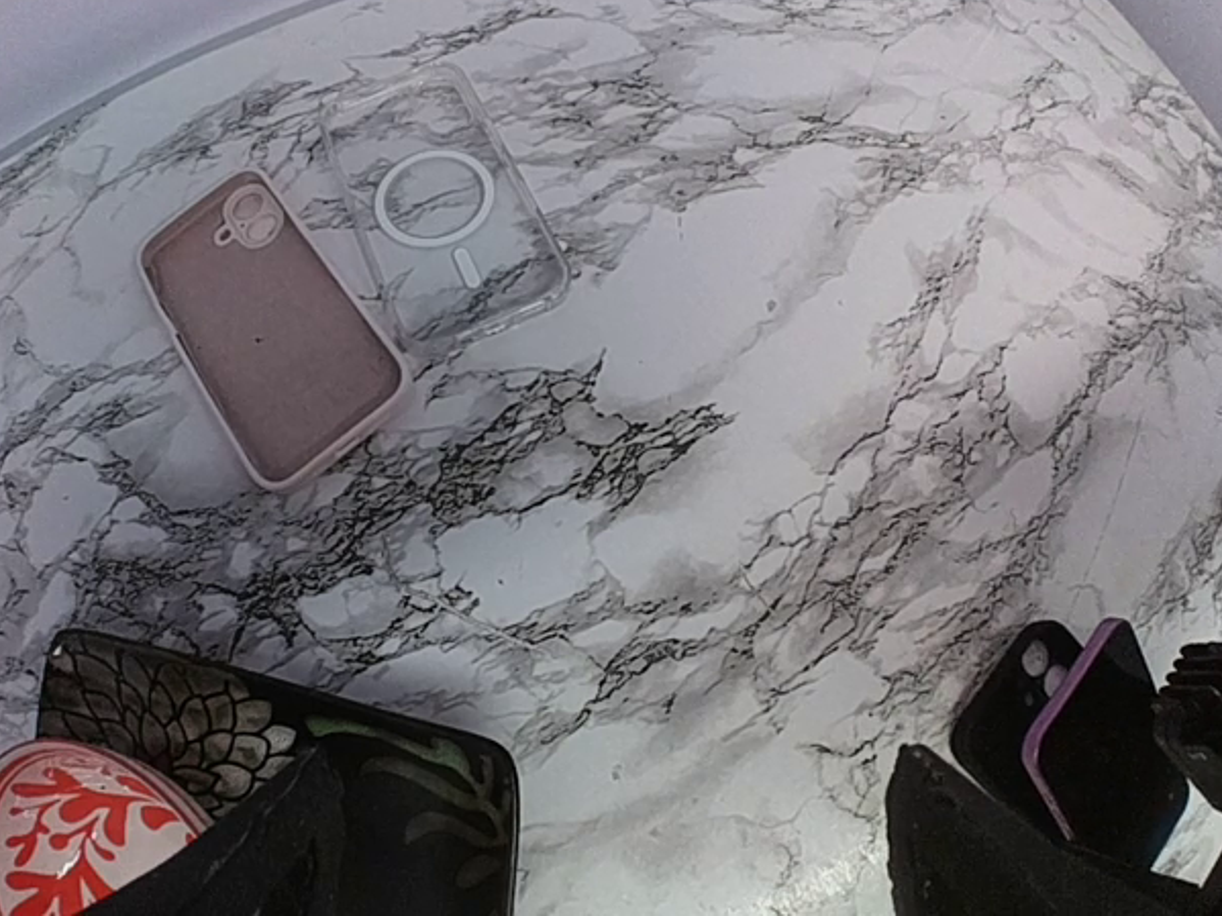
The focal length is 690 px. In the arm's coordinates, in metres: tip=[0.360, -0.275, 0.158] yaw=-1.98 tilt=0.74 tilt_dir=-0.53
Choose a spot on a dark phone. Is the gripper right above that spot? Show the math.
Dark phone: pixel (990, 731)
Going straight down, the gripper lands at: (571, 710)
Offset right in the image ≈ 0.166 m
Offset up in the image ≈ -0.023 m
Image right, in the arm's axes = (cos(yaw), sin(yaw)) = (cos(-1.98), sin(-1.98)) = (-0.398, -0.917)
Image up, in the arm's axes = (-sin(yaw), cos(yaw)) = (0.917, -0.398)
Move = offset right × image right + offset up × image up = 0.166 × (-0.398, -0.917) + (-0.023) × (0.917, -0.398) = (-0.087, -0.143) m
New position = tip + move = (0.360, -0.275) + (-0.087, -0.143) = (0.273, -0.418) m
Length of the move = √((-0.087)² + (-0.143)²) = 0.167 m
Lined up (within 0.02 m)? 0.167 ≥ 0.02, so no
